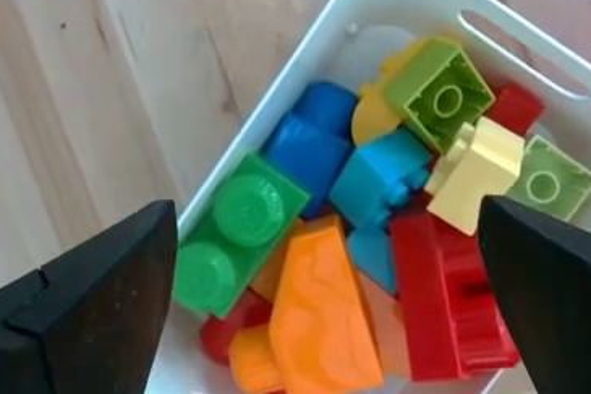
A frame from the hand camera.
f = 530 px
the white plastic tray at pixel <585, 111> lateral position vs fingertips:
Right: 0.106 metres
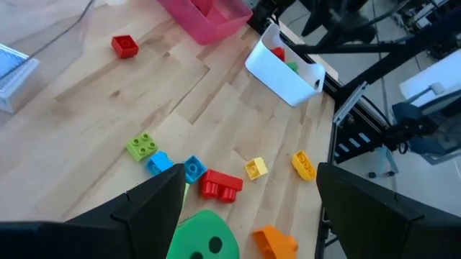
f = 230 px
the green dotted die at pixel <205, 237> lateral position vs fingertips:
Left: 0.040 metres
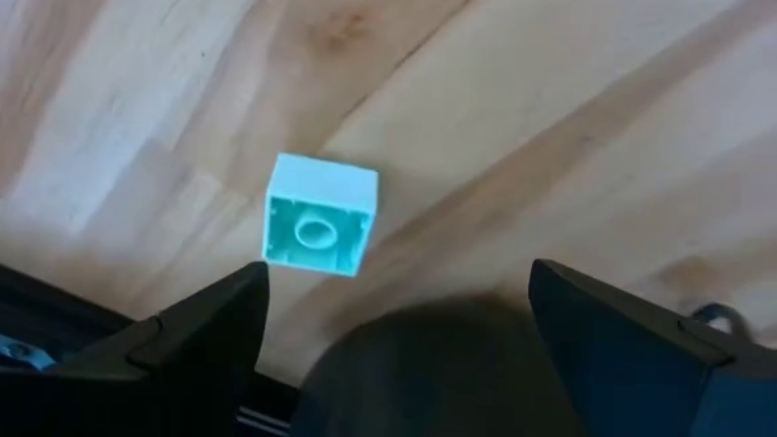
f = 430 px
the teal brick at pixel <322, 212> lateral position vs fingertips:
Left: 0.023 metres
